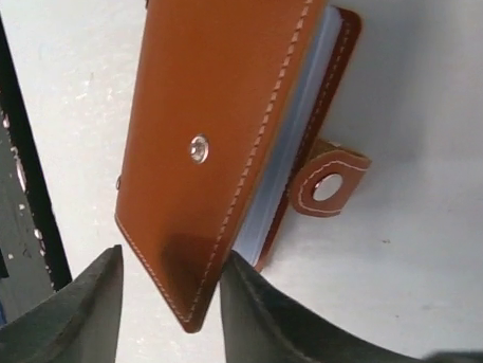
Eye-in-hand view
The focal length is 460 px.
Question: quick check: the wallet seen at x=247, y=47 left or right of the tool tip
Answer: right

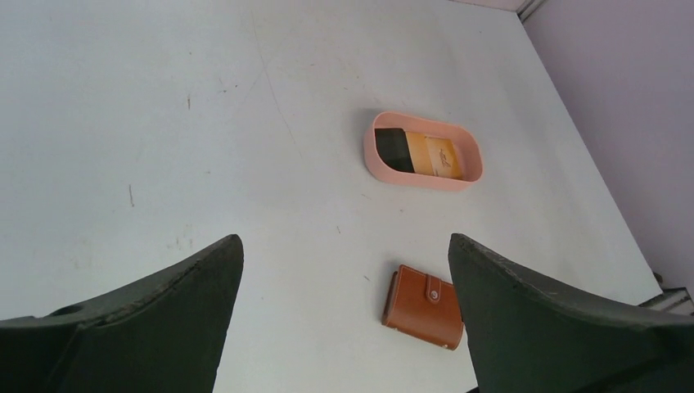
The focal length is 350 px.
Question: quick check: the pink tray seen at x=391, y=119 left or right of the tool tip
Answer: right

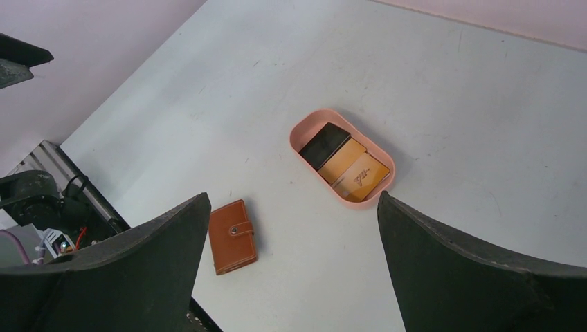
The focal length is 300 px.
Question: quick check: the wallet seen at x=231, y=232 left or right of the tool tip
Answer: left

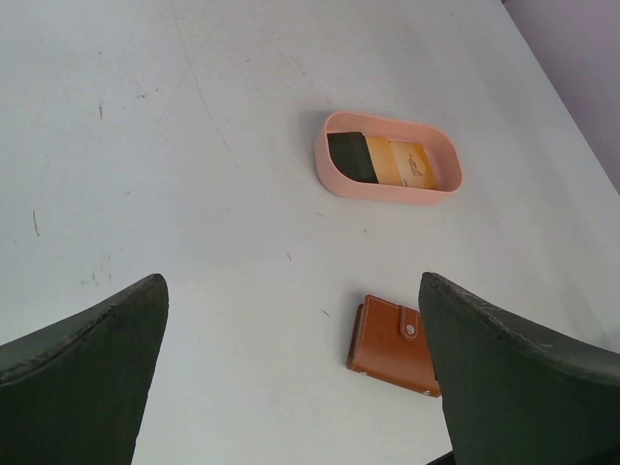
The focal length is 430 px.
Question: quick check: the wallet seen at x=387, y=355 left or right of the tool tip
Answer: right

